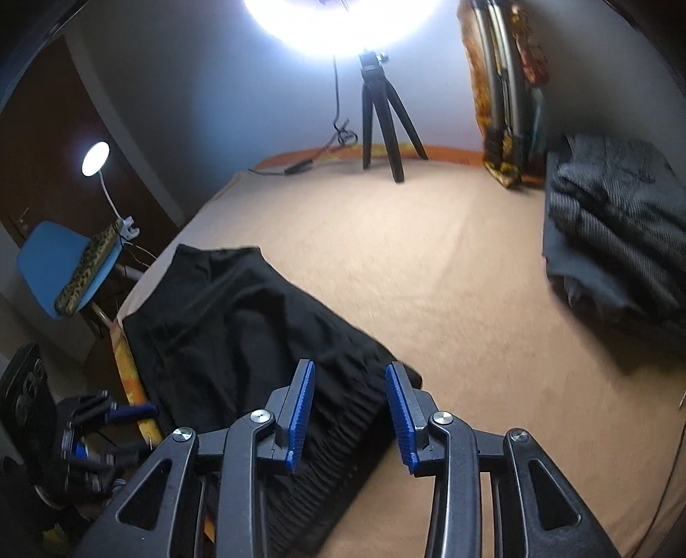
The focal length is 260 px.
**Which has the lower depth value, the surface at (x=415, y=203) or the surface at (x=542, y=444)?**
the surface at (x=542, y=444)

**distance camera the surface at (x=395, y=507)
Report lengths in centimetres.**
13.9 cm

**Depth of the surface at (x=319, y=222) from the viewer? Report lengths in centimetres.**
35.5 cm

